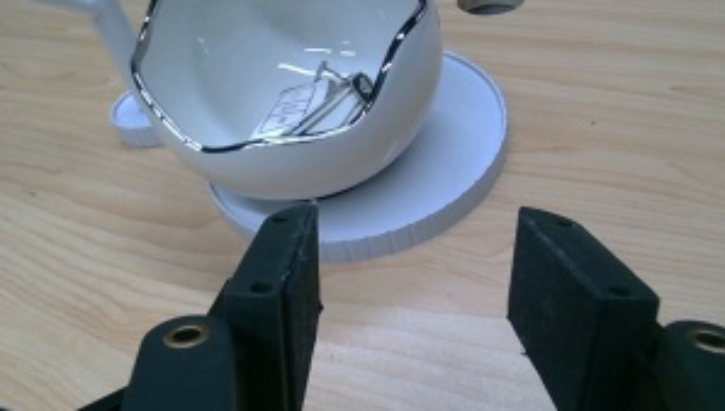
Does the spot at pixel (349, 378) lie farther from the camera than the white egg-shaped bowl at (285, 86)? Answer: No
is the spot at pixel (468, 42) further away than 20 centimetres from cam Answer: Yes
